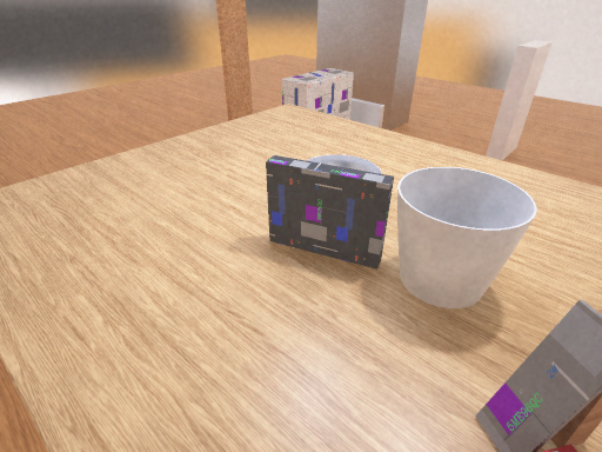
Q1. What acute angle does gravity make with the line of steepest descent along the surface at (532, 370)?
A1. Approximately 21°

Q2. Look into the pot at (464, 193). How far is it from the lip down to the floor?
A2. Approximately 14.7 cm

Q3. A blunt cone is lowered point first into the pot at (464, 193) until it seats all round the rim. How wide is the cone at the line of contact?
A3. Approximately 16.9 cm

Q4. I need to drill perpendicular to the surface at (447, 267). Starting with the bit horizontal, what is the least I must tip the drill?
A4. Approximately 9°

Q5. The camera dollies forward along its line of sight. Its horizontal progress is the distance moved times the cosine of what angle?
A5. Approximately 33°

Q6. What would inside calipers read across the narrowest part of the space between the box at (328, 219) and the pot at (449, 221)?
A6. Approximately 1.0 cm

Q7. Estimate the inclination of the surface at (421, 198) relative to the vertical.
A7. Approximately 9°

